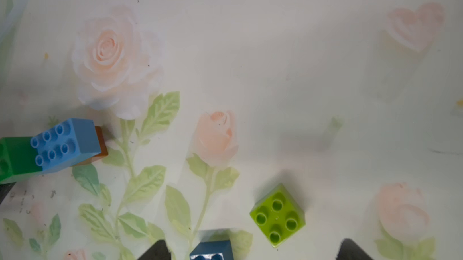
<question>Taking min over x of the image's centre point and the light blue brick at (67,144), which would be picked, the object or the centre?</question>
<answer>the object</answer>
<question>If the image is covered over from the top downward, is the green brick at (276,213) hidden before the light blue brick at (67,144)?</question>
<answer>no</answer>
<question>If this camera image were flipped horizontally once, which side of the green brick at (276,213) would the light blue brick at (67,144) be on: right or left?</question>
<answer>right</answer>
